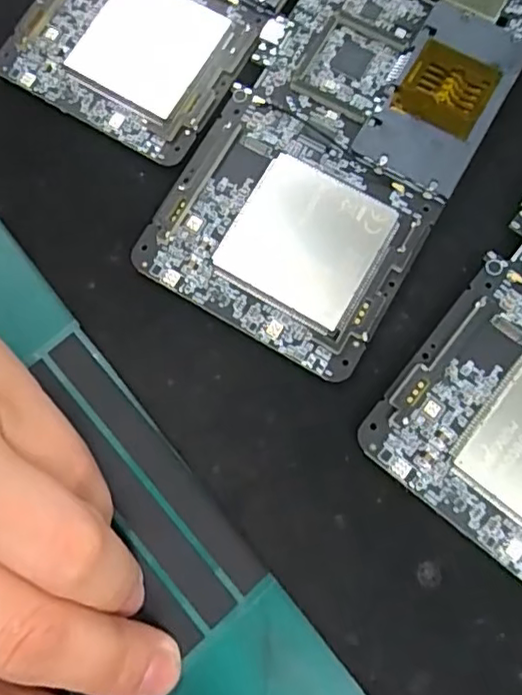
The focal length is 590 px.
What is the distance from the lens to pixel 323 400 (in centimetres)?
16.9

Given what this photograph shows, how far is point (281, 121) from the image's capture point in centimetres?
17.4

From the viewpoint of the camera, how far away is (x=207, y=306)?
0.563 feet

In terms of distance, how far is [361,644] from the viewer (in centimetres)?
16.3

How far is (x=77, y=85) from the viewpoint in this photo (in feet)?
0.590

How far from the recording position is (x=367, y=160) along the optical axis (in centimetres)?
16.9

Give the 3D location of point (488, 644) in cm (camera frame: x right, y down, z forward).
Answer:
(5.7, 7.4, 16.2)

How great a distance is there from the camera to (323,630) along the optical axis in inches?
6.46

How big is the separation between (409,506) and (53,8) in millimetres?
187

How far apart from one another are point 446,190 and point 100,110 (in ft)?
0.355

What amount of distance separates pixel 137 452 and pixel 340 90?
125 mm

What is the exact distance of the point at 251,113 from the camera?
6.87 inches

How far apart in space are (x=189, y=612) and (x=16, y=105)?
0.535 ft

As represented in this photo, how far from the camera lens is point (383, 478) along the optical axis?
168mm

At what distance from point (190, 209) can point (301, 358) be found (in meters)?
0.055

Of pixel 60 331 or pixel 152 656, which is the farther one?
pixel 60 331

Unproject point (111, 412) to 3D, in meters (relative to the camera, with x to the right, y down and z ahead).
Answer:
(-0.045, 0.019, 0.181)

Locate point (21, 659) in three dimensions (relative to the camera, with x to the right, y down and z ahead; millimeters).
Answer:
(-49, 64, 130)

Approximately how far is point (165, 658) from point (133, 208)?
12.4 centimetres
